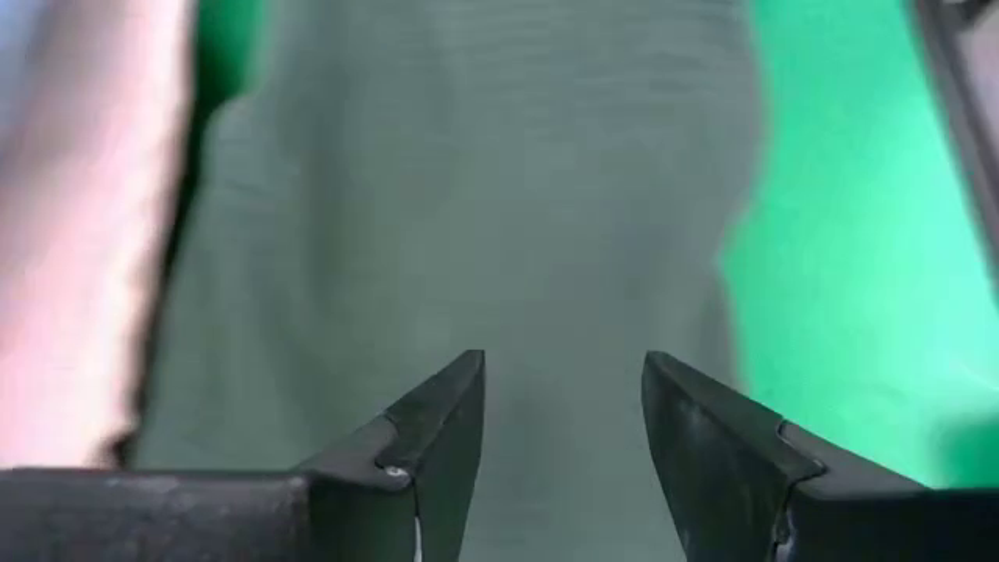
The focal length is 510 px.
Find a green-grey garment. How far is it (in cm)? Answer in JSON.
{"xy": [479, 156], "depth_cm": 22.2}
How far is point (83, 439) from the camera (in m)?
0.137
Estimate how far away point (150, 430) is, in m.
0.170
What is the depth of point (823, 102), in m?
0.230
